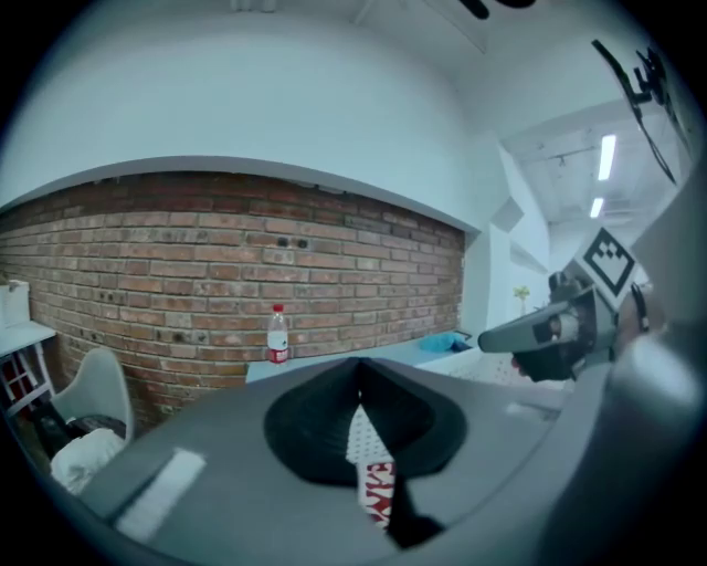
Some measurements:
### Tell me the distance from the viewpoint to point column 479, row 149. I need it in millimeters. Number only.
845

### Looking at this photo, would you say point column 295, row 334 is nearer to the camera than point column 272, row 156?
No.

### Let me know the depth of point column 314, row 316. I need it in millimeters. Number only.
623

